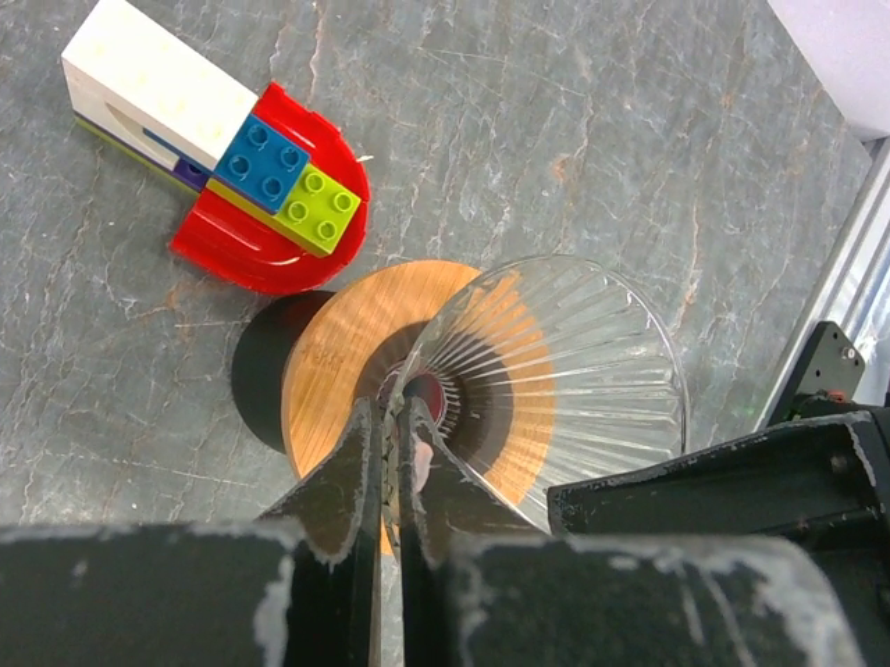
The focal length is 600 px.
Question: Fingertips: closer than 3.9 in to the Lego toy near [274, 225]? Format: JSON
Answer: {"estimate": false}

